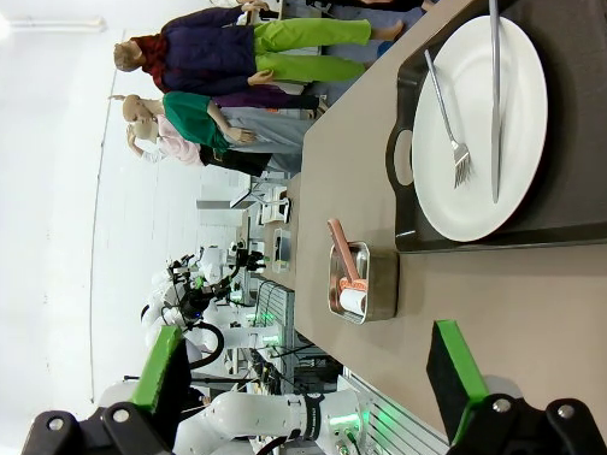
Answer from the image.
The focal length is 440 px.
What depth does the camera see the surface at (0, 353) at?
~3.66 m
Pick the nearer of the surface at (9, 424) and the surface at (449, 27).
The surface at (449, 27)
What is the depth value of the surface at (71, 236)?
~3.97 m
How far away does the surface at (84, 324) sit from the point where this was shot?
~3.98 m
The surface at (575, 344) is how far from the camera?
~0.32 m
Camera-to-surface at (367, 254) range?
~0.67 m
Tell me how far it is between the surface at (575, 344) and the surface at (71, 236).
~4.47 m
how far apart the surface at (84, 324) and the surface at (449, 27)
~4.41 m
